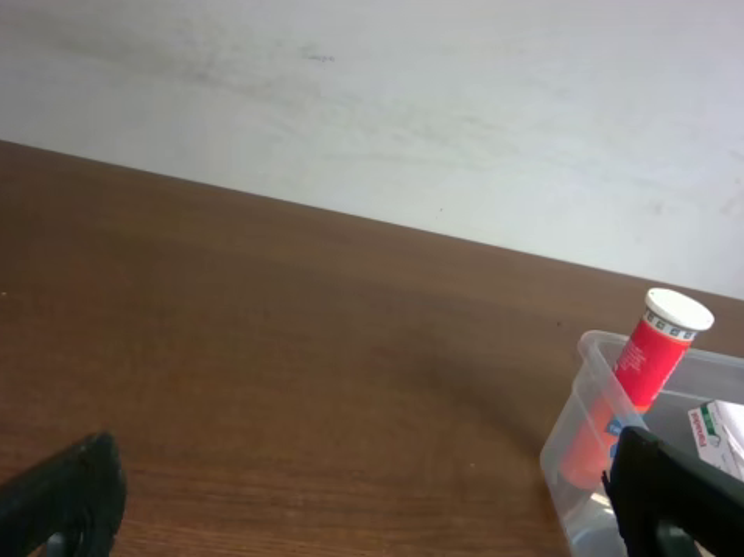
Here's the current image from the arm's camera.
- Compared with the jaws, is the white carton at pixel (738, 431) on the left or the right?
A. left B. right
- B. right
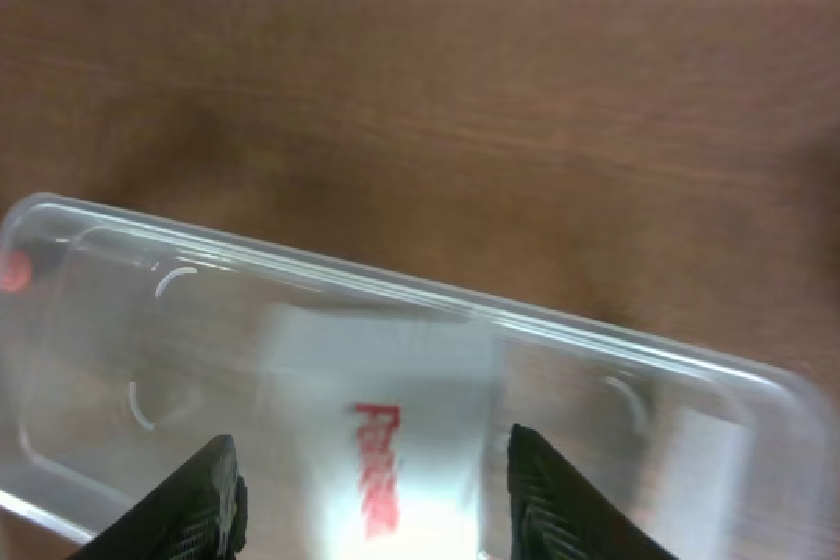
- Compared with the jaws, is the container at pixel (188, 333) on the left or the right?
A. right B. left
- B. left
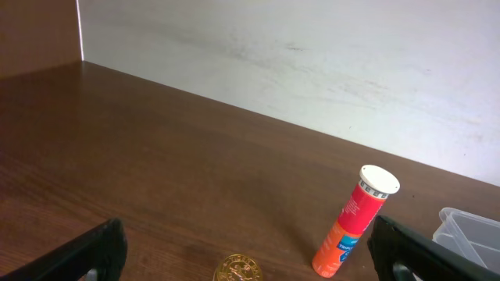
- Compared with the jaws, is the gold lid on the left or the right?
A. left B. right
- A. left
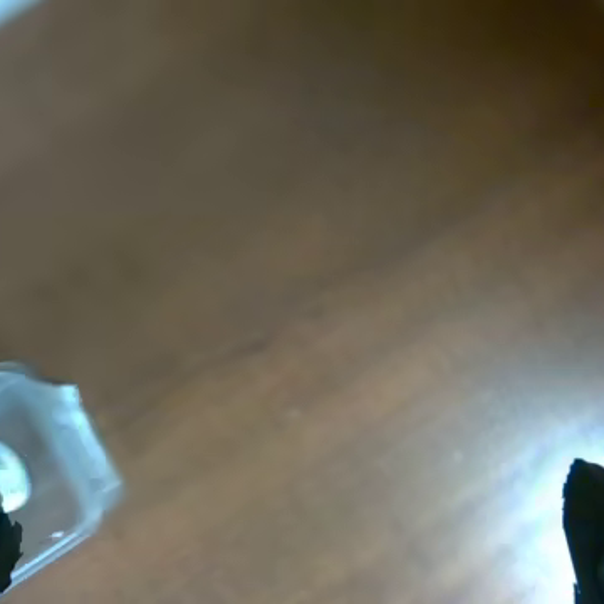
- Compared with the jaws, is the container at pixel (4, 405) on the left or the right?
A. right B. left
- B. left
